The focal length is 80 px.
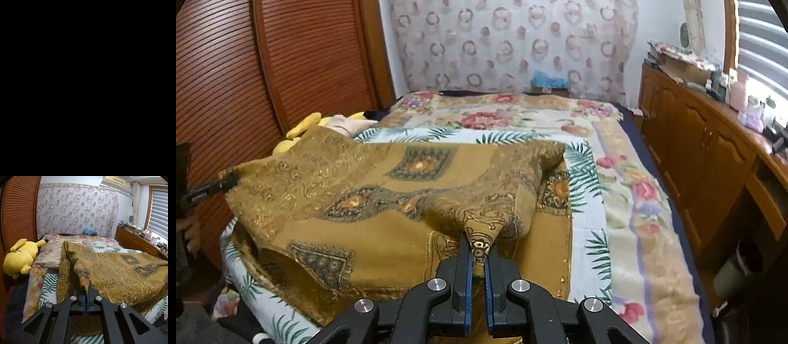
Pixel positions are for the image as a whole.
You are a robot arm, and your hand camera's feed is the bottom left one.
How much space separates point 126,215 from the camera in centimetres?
196.0

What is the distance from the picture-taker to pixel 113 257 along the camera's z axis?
15.20 inches

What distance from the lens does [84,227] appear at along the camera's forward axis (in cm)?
203.8

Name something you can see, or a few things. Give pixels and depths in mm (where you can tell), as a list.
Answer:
- slatted wooden wardrobe [9,227]
- mustard-gold patterned cloth [119,271]: 271 mm
- yellow plush toy [21,257]: 423 mm
- beige pillow [53,256]: 284 mm

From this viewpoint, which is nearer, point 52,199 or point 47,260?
point 47,260

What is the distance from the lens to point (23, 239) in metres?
0.528

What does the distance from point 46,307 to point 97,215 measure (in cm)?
226.9

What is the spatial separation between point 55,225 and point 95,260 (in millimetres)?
1953

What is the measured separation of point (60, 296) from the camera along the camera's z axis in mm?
184

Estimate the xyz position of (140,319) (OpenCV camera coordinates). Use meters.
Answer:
(0.048, 0.051, 0.040)

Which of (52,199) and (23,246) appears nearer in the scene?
(23,246)

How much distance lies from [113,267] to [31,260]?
558 mm

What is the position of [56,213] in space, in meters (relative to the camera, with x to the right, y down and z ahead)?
(-0.713, -1.185, 1.680)

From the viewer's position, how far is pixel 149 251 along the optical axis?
1132mm

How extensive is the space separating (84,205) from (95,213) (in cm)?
37.5

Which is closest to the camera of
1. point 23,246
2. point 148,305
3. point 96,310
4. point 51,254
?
point 96,310

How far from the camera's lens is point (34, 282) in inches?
18.01

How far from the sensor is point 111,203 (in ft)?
5.620
